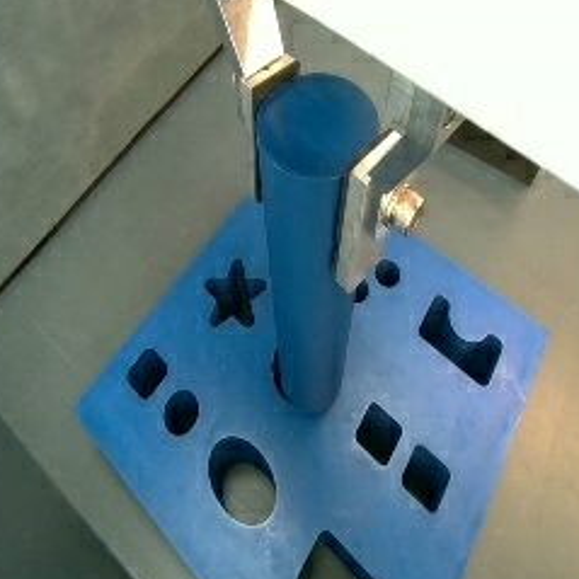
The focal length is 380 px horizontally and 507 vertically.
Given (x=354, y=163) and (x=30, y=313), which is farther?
(x=30, y=313)

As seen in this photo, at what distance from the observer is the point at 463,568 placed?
0.205m

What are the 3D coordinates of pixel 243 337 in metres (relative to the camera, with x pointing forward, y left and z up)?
(0.263, 0.032, -0.025)

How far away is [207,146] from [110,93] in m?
0.104

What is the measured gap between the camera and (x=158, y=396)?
0.246m

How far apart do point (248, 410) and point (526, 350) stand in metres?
0.190

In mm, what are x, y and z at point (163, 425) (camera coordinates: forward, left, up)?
(238, 80, -65)

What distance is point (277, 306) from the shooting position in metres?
0.174

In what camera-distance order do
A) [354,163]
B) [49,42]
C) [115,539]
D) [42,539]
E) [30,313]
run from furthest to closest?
[49,42] → [30,313] → [115,539] → [42,539] → [354,163]

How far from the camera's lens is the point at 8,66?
334mm

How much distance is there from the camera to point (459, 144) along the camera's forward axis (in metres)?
0.400

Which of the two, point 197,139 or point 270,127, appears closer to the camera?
point 270,127

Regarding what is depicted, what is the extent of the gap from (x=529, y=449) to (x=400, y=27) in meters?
0.285

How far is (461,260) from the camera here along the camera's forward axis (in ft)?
1.136

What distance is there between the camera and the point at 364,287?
284 millimetres

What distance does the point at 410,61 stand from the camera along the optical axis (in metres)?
0.078

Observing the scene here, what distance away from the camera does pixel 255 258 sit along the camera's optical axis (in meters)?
0.288

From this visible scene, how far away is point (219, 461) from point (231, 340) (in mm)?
61

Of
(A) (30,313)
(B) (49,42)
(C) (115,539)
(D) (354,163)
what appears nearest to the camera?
(D) (354,163)

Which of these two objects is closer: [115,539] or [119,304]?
[115,539]

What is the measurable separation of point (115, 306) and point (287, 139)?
0.262m

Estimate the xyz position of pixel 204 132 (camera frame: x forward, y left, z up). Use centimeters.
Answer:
(41.6, 9.3, 12.9)

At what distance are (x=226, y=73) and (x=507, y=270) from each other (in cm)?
34.5
